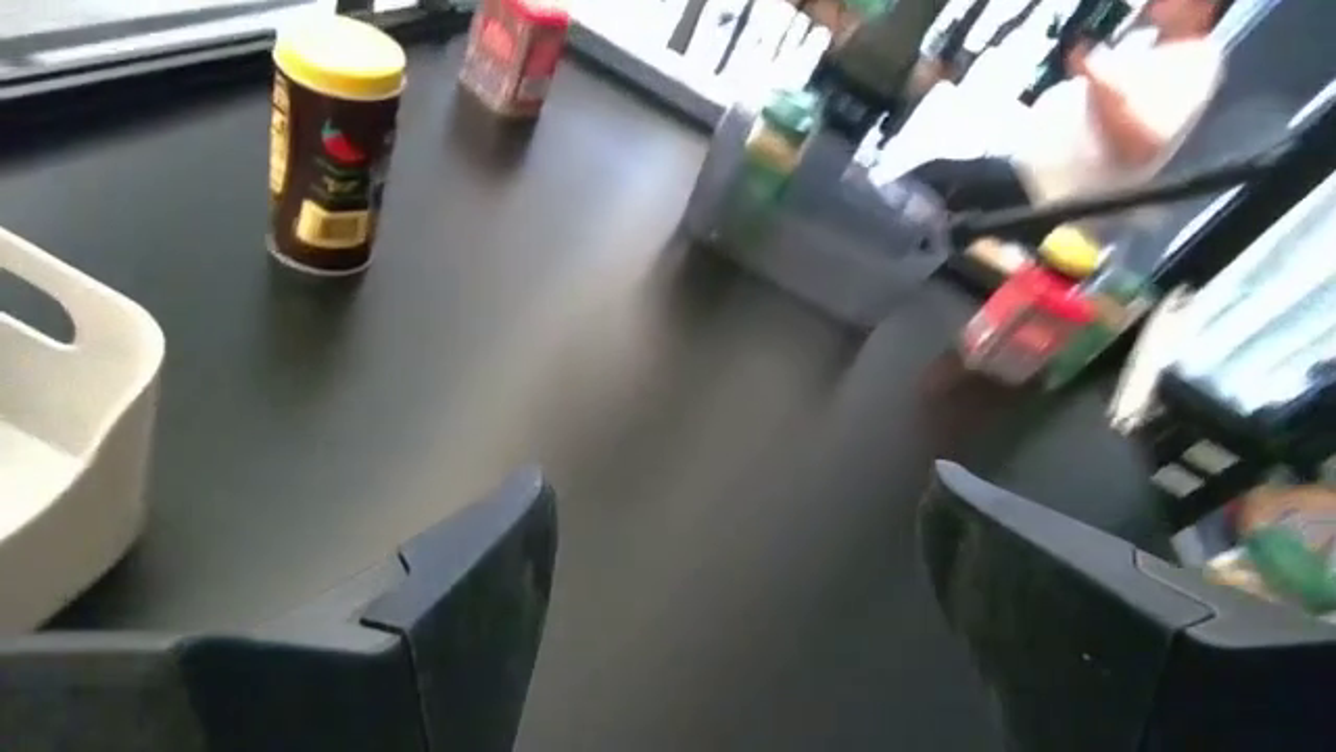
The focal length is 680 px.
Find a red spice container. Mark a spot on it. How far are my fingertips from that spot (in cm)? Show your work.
Where the fingertips would meet: at (736, 507), depth ≈ 11.0 cm
Red spice container: at (516, 38), depth ≈ 57.4 cm
Ahead = object depth - fingertip depth = 57.4 - 11.0 = 46.4 cm
Right of the fingertips ≈ -14.4 cm
Down from the fingertips ≈ -31.8 cm
Total distance = √(ahead² + right² + down²) = √(46.4² + (-14.4)² + (-31.8)²) = 58.1 cm
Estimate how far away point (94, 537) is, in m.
0.22
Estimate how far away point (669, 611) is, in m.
0.33
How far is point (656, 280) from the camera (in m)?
0.55
